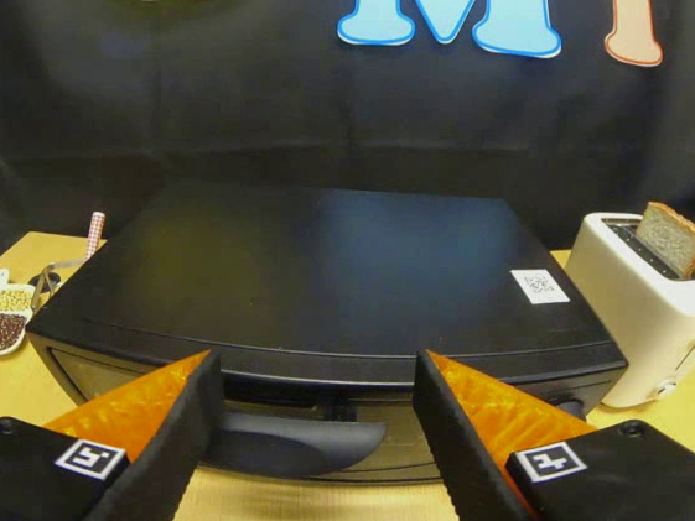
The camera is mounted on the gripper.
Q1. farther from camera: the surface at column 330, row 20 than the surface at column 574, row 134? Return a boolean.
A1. false

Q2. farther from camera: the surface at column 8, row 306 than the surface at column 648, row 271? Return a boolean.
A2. true

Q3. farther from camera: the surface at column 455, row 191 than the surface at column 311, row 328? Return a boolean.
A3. true

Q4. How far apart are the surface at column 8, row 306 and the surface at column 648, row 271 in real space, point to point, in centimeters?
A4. Close to 69.0 centimetres.

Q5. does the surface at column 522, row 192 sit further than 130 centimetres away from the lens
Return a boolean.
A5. false

